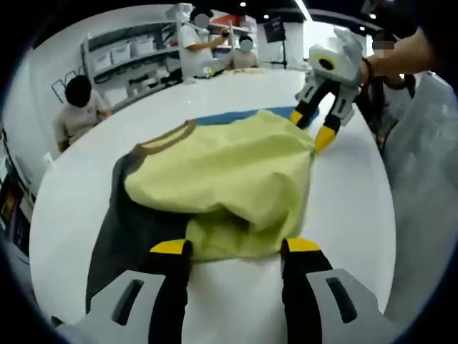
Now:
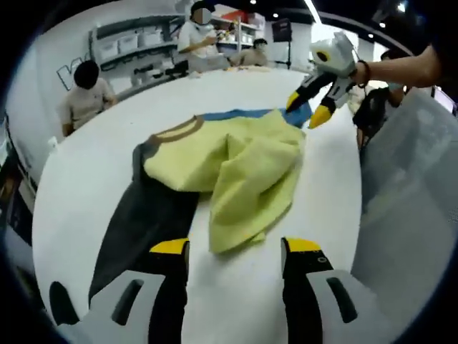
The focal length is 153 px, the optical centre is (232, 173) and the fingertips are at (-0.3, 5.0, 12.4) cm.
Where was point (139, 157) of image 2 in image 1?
[120, 173]
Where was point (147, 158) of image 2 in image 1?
[130, 173]
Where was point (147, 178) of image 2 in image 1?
[127, 199]
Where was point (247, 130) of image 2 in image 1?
[243, 133]
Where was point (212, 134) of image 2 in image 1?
[205, 139]
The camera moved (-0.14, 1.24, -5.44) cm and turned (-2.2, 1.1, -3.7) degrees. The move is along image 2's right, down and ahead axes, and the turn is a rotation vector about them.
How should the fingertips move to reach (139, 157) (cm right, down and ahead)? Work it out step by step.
In image 1: (120, 173)
Lens distortion: too large to triangulate
Estimated depth ≈ 25.1 cm
Right of the camera ≈ -17.6 cm
Down from the camera ≈ -3.0 cm
From the fingertips = (right, down, depth) − fingertips = (-17.6, -3.0, 25.1) − (-0.3, 5.0, 12.4) = (-17.3, -8.0, 12.7) cm
Would closing now pinch that exact spot? no
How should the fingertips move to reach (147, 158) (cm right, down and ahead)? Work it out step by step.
In image 1: (130, 173)
Lens distortion: too large to triangulate
Estimated depth ≈ 24.0 cm
Right of the camera ≈ -15.0 cm
Down from the camera ≈ -2.7 cm
From the fingertips = (right, down, depth) − fingertips = (-15.0, -2.7, 24.0) − (-0.3, 5.0, 12.4) = (-14.7, -7.7, 11.6) cm
Would closing now pinch that exact spot? no
